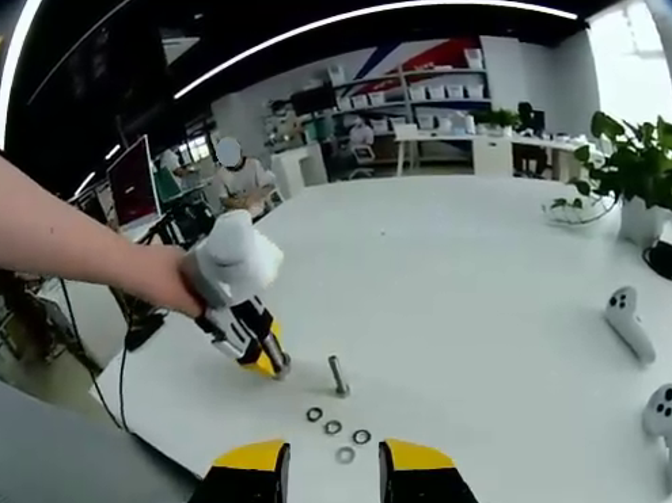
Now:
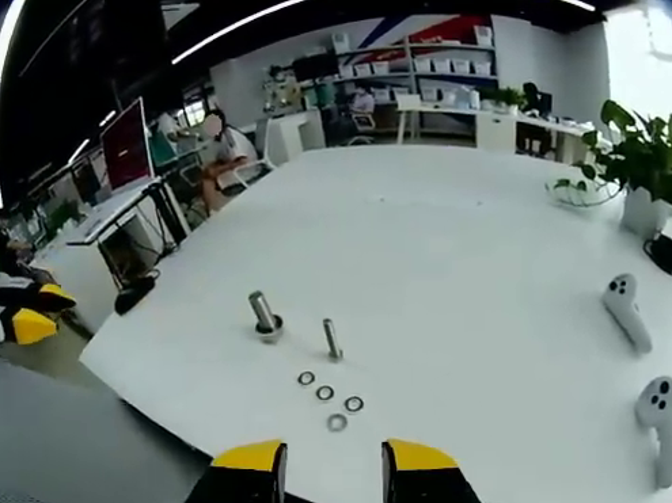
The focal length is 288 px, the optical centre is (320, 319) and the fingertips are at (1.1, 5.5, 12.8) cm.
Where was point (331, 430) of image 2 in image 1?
[340, 462]
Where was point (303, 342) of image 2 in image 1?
[310, 379]
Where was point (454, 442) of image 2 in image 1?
[460, 456]
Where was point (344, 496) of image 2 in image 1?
out of view
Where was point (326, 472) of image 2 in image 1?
[335, 502]
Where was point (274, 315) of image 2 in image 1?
[282, 352]
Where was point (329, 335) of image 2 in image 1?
[335, 371]
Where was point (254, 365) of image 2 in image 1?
[263, 401]
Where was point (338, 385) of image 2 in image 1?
[346, 419]
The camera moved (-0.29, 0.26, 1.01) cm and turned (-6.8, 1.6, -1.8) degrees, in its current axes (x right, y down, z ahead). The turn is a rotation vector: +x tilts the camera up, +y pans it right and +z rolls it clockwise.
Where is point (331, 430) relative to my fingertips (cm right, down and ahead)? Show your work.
Match in image 1: (340, 462)
Lens distortion: too large to triangulate
Depth: about 26.3 cm
Right of the camera: about 1.1 cm
Down from the camera: about 10.7 cm
Offset = (right, down, depth) - fingertips = (1.1, 10.7, 26.3) - (1.1, 5.5, 12.8) = (0.0, 5.2, 13.5) cm
Would the fingertips close on that exact spot? no
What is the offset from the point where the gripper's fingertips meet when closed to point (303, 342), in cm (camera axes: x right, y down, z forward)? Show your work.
Match in image 1: (310, 379)
Lens distortion: small
With the camera's turn undone = (310, 379) rotated by (6.8, -1.6, 1.8) degrees = (301, 344)
Parallax in x = 301 - 303 = -2 px, too small to triangulate
Depth: about 35.1 cm
Right of the camera = (x - centre x) * depth / focal length = (303 - 320) * 35.1 / 288 = -2.1 cm
Down from the camera = (y - centre y) * depth / focal length = (342 - 319) * 35.1 / 288 = 2.8 cm
Offset = (right, down, depth) - fingertips = (-2.1, 2.8, 35.1) - (1.1, 5.5, 12.8) = (-3.2, -2.7, 22.3) cm
Would the fingertips close on that exact spot? no
